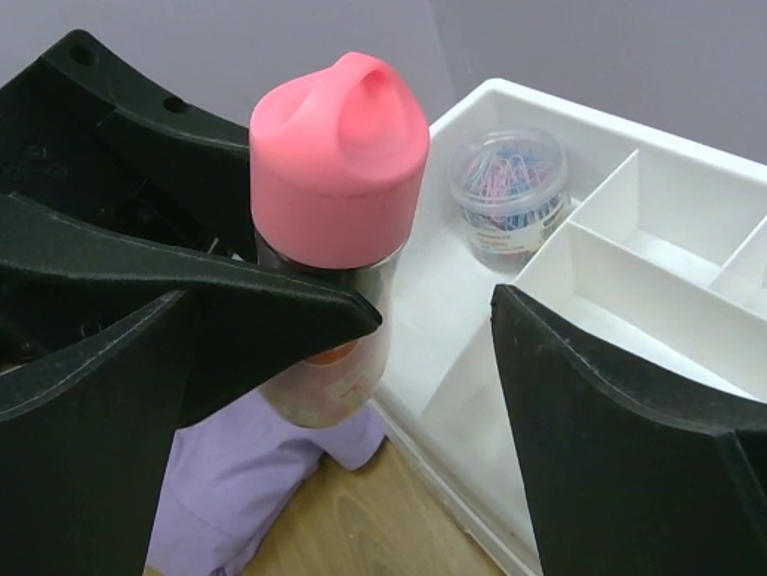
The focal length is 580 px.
Input: How far are the tips of the gripper jaws from the white organiser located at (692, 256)? (in meters) Number only.
Output: 0.22
